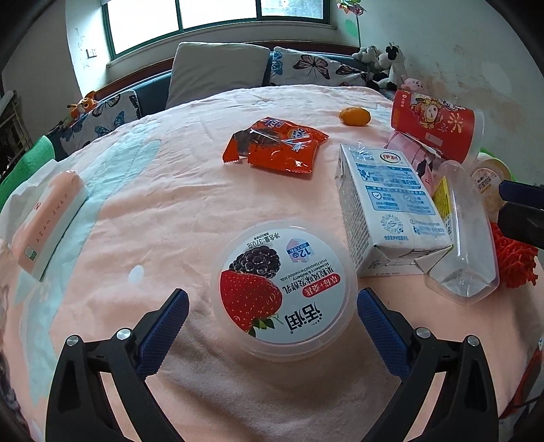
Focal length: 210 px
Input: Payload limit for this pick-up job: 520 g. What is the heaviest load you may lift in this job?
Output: 520 g
Input: How far from the camera would you say the round strawberry yogurt tub at pixel (284,289) is (centimetres)? Round it.
Output: 11 cm
Input: For the white milk carton at pixel (388,207) and the orange fruit at pixel (354,116), whose distance to the camera is larger?
Output: the orange fruit
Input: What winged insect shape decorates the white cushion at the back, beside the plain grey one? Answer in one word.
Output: Butterfly
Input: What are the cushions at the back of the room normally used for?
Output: Leaning on or sitting comfortably
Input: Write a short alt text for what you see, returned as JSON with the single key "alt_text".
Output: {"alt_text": "Black gripper fingers in front of a table holding assorted packaged items, with cushions and a window behind."}
